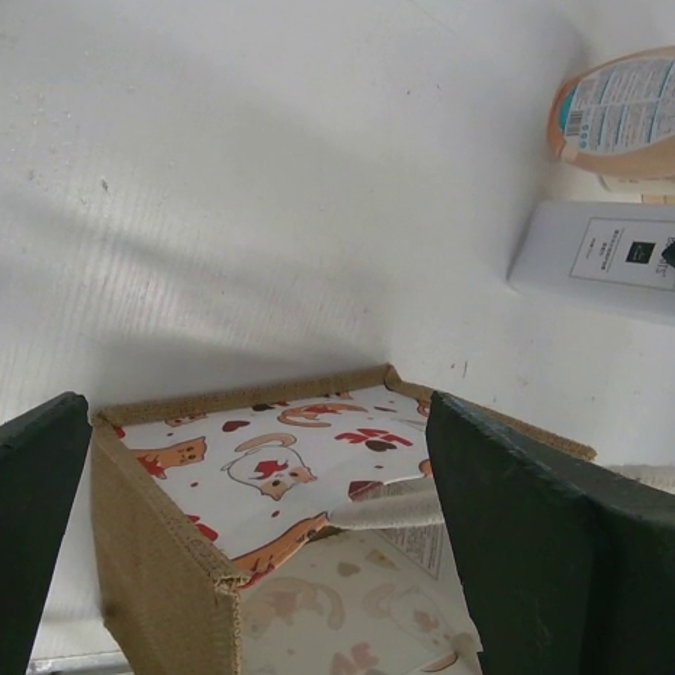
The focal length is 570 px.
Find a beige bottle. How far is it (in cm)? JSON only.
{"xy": [639, 116], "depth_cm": 38.5}
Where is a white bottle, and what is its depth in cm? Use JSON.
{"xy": [594, 254], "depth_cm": 40.6}
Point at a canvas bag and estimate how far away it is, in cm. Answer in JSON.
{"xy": [173, 587], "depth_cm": 23.6}
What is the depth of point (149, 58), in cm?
27.8
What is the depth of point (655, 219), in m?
0.376
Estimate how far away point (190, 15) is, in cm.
28.3
